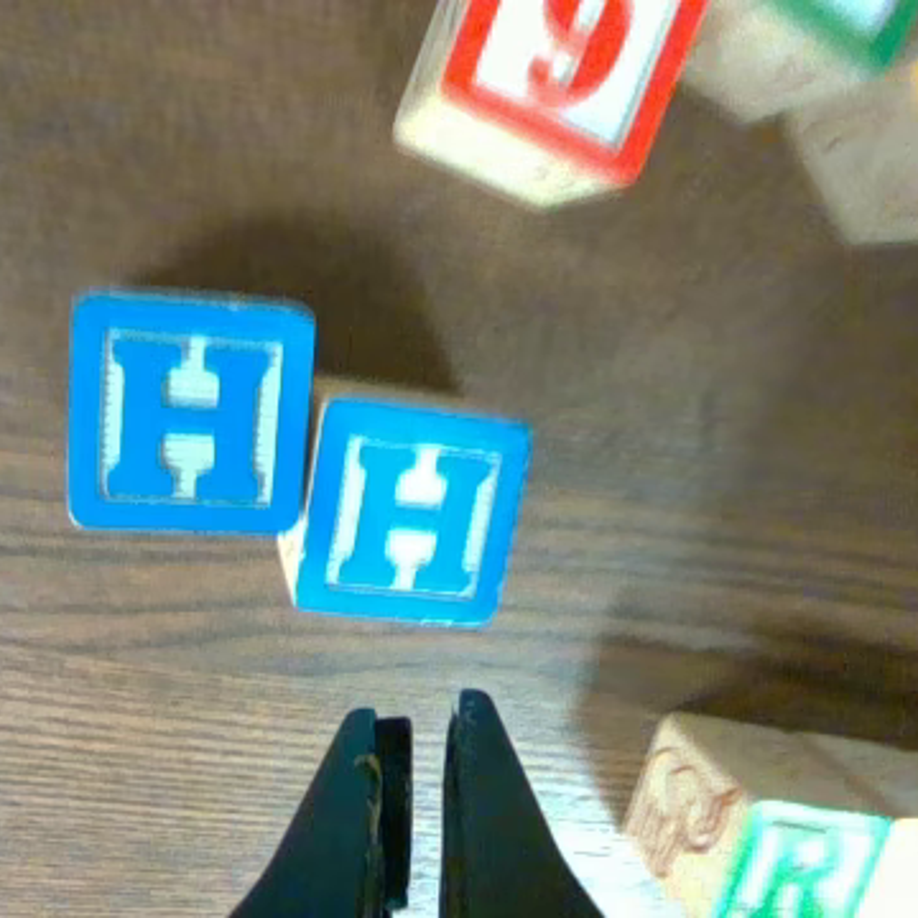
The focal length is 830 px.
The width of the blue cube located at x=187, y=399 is 3.0 centimetres.
